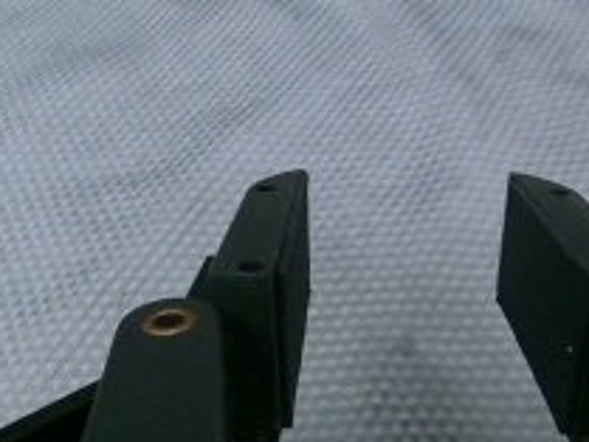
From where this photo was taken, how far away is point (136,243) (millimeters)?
Roughly 149 mm.
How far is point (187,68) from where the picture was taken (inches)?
Roughly 7.1 in.
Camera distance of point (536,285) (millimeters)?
Roughly 83 mm.
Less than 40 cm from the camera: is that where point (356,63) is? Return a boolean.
True
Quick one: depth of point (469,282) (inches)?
Roughly 5.4 in.
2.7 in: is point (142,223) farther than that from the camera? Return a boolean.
True
